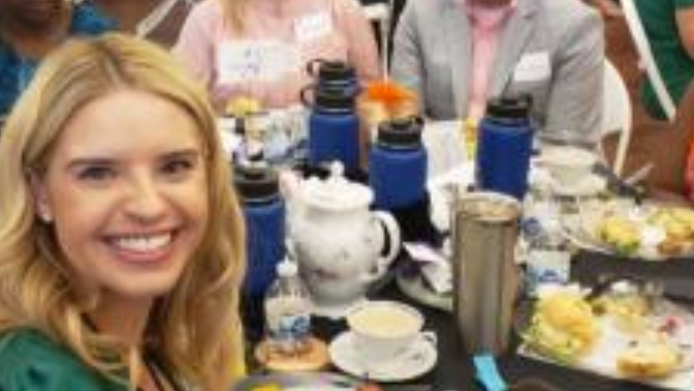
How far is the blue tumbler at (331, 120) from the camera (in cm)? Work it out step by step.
Endpoints: (347, 65), (347, 175)
Physical size: about 20.0 cm
Apparent size = 175 - 65 = 110 px
Focal length: about 1120 px
Distance = focal length * physical size / apparent size = 1120 * 20.0 / 110 = 203.6 cm
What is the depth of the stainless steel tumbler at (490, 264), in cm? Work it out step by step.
Endpoints: (487, 191), (481, 353)
Physical size: about 22.2 cm
Apparent size = sqrt((487 - 481)^2 + (353 - 191)^2) = 162 px
Distance = focal length * physical size / apparent size = 1120 * 22.2 / 162 = 153.5 cm
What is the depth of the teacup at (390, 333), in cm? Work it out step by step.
Endpoints: (346, 324), (425, 324)
Physical size: about 10.7 cm
Apparent size = 425 - 346 = 79 px
Distance = focal length * physical size / apparent size = 1120 * 10.7 / 79 = 151.7 cm
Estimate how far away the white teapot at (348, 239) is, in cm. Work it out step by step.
Endpoints: (336, 162), (335, 317)
Physical size: about 22.5 cm
Apparent size = sqrt((336 - 335)^2 + (317 - 162)^2) = 155 px
Distance = focal length * physical size / apparent size = 1120 * 22.5 / 155 = 162.6 cm
